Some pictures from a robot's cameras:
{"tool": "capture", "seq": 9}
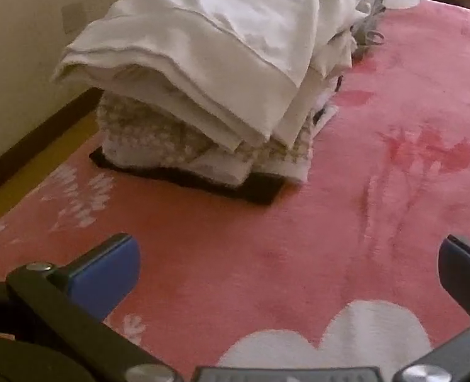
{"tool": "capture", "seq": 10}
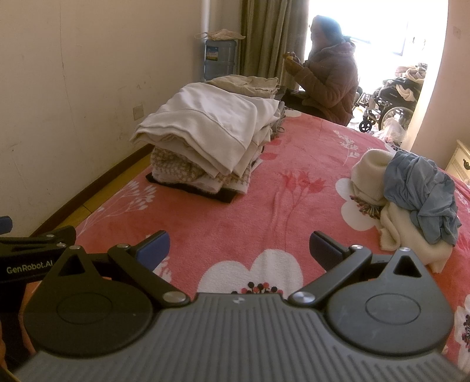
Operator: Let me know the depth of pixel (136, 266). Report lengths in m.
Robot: ~0.077 meters
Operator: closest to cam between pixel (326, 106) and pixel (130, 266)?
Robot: pixel (130, 266)
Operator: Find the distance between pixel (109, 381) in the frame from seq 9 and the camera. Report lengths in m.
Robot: ~0.064 meters
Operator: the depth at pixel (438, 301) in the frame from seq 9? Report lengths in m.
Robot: ~0.363 meters
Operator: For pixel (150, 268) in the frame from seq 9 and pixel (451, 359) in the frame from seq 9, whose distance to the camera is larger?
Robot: pixel (150, 268) in the frame from seq 9
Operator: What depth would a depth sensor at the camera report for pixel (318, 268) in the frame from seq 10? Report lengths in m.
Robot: ~0.352 meters
